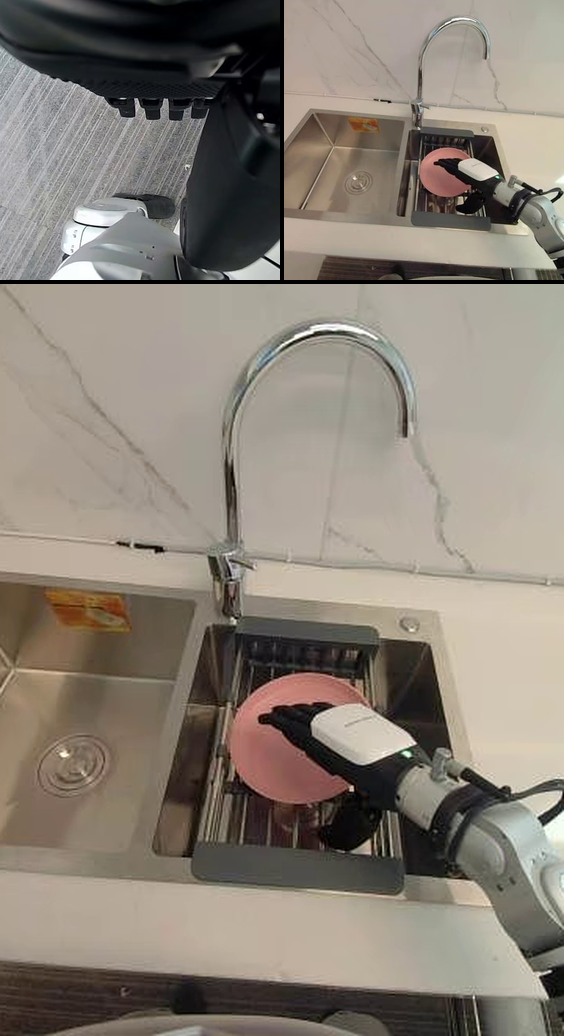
Depth to point [22, 162], please.
Options: 62 centimeters | 116 centimeters
62 centimeters
How far does point [16, 160] lie from the point of view of this shot?
Options: 62 centimeters | 38 centimeters
62 centimeters
Give the depth of point [132, 92] relative to the camera.
Options: 5 centimeters | 7 centimeters
7 centimeters
